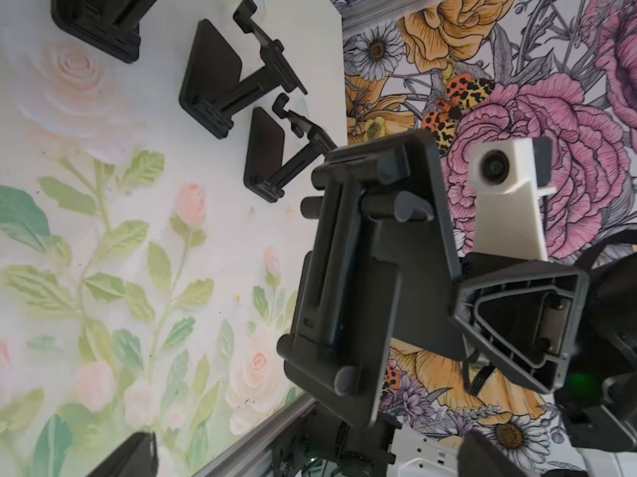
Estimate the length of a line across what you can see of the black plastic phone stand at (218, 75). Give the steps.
Physical size ≈ 12.5 cm
Edges: (179, 97), (280, 42)
Size in the image = √((280 − 179)² + (97 − 42)²) = 115 px
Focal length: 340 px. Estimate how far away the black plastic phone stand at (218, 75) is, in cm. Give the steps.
Depth = focal length × physical size ÷ size in the image = 340 × 12.5 ÷ 115 = 37.0 cm
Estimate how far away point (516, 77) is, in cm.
67.5
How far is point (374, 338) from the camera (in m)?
0.146
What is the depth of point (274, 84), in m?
0.371
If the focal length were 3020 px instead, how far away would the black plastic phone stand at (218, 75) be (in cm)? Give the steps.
Depth = focal length × physical size ÷ size in the image = 3020 × 12.5 ÷ 115 = 328.3 cm
